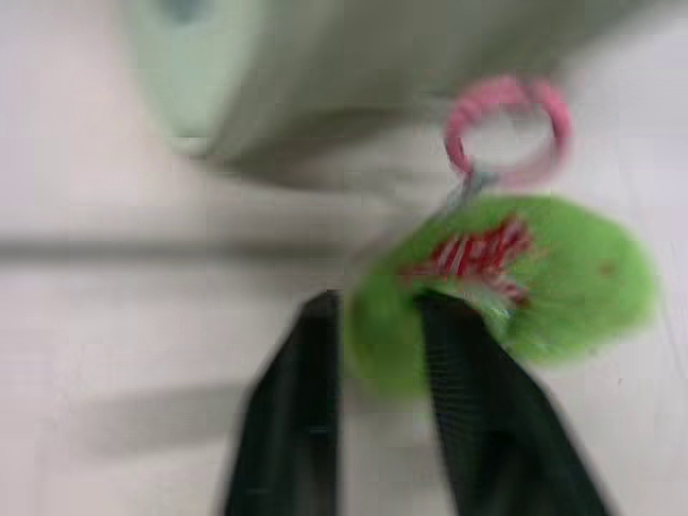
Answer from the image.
The spot at (98,463) is how far from the camera? Tell me briefly. -> About 9.7 centimetres.
Estimate how far from the lens the spot at (71,402) is. Tell me briefly. -> Maybe 9.8 centimetres.
How far from the camera would you say the spot at (503,297) is? Answer in a sentence. -> The camera is 10.7 centimetres from the spot at (503,297).
What's the camera depth reading for the spot at (167,399)? Tell me briefly. -> Maybe 10.5 centimetres.
What's the straight distance from the spot at (98,463) over to the spot at (162,331)? Tell me briefly. -> Looks like 3.3 centimetres.
Which of these is closer to the viewer: the spot at (218,190) or the spot at (29,459)? Answer in a sentence. -> The spot at (29,459) is in front.
how far away is the spot at (162,331) from the camera in this shot
Tell me briefly. -> Somewhere near 10.7 centimetres.
Kindly provide the distance between the spot at (503,297) and the spot at (71,402). Tell me briefly. -> About 10.7 centimetres.
